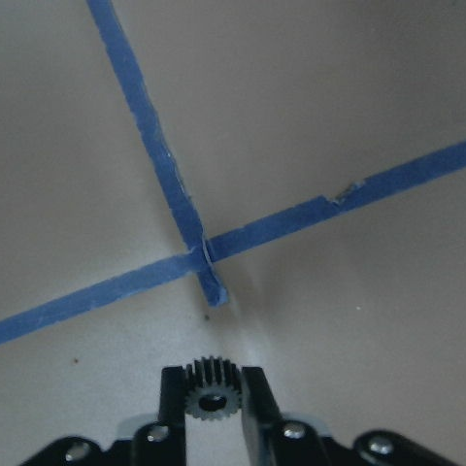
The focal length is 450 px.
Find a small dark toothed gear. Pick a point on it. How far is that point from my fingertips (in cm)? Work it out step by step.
Where the fingertips would meet: at (211, 395), depth ≈ 16.0 cm
Small dark toothed gear: at (214, 383), depth ≈ 15.0 cm
Ahead = object depth − fingertip depth = 15.0 − 16.0 = -1.0 cm
Right of the fingertips ≈ 0.0 cm
Down from the fingertips ≈ -0.8 cm
Total distance = √(ahead² + right² + down²) = √((-1.0)² + 0.0² + (-0.8)²) = 1.3 cm
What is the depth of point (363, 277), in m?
0.184
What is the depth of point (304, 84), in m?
0.176
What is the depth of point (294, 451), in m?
0.105
